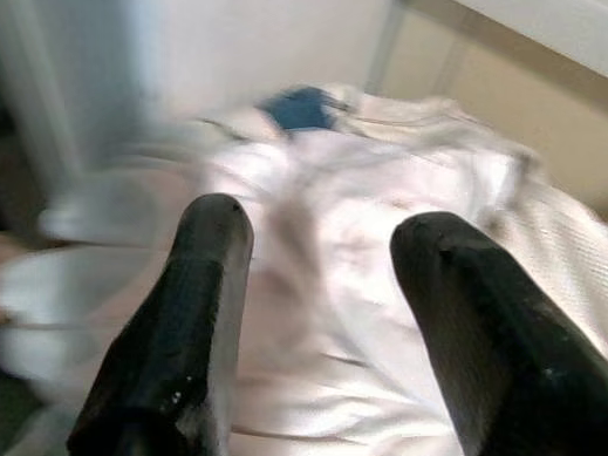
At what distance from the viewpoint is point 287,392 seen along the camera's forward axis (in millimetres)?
145

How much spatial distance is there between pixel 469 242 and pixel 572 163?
0.314 m

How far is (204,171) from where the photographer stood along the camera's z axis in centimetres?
21.7

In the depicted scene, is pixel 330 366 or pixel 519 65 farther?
pixel 519 65

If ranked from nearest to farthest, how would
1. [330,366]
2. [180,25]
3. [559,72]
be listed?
[330,366], [180,25], [559,72]

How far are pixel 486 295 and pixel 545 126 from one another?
324 millimetres

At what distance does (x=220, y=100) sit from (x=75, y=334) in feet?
0.570

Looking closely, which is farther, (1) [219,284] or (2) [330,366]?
(2) [330,366]

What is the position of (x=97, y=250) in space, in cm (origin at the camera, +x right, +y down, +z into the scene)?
(-8.2, 0.9, 18.6)

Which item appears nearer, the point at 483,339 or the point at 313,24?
the point at 483,339

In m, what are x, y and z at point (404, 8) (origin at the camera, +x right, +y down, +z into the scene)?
(0.080, -0.174, 0.372)

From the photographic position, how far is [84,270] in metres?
0.180

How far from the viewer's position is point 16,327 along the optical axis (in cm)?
16.9

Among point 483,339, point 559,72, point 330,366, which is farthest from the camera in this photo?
point 559,72

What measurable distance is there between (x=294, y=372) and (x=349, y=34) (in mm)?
271

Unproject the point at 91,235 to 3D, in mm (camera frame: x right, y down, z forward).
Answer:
(-86, 3, 191)

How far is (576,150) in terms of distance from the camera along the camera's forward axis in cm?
33.8

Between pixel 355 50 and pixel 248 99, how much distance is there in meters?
0.107

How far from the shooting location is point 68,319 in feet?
0.556

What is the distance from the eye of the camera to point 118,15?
0.744 feet

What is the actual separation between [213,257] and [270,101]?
0.265 meters

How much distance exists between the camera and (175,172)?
21.6 centimetres

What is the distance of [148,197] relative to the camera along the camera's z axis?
0.669 ft
